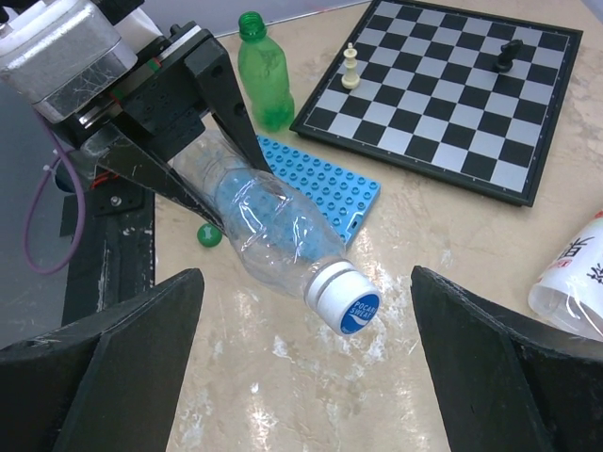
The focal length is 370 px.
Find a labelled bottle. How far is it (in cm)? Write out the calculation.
Position in the image: (284, 240)
Endpoints: (242, 262), (315, 206)
Size in pixels = sqrt((315 - 242)^2 + (262 - 206)^2) = 92 px
Actual size ≈ 5.1 cm
Depth = focal length * actual size / size in pixels = 370 * 5.1 / 92 = 20.5 cm
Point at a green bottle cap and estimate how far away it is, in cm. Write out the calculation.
Position in the image: (252, 28)
Endpoints: (240, 27), (264, 25)
Size in pixels = sqrt((264 - 240)^2 + (27 - 25)^2) = 24 px
Actual size ≈ 2.7 cm
Depth = focal length * actual size / size in pixels = 370 * 2.7 / 24 = 41.6 cm
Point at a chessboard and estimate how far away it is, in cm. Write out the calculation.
Position in the image: (431, 110)
Endpoints: (339, 56), (556, 120)
Size in pixels = sqrt((556 - 339)^2 + (120 - 56)^2) = 226 px
Actual size ≈ 30.8 cm
Depth = focal length * actual size / size in pixels = 370 * 30.8 / 226 = 50.4 cm
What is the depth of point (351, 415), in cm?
35.9
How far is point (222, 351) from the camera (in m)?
0.402
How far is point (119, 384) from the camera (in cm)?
8.5
